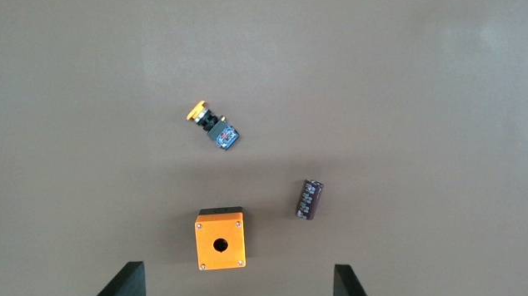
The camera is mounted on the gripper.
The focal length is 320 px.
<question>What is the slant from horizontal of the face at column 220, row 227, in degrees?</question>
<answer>4</answer>
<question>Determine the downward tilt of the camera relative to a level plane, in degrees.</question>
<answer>81</answer>
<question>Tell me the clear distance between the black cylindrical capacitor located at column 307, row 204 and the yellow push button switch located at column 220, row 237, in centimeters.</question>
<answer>9.0</answer>
